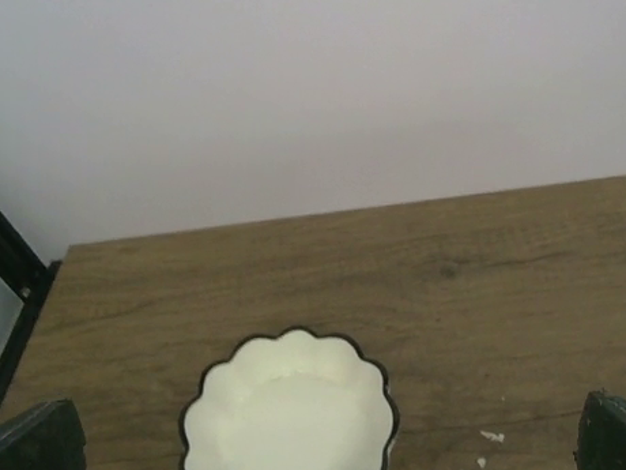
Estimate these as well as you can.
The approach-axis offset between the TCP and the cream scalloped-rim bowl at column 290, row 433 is 0.20 m.
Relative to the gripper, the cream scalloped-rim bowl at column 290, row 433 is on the left.
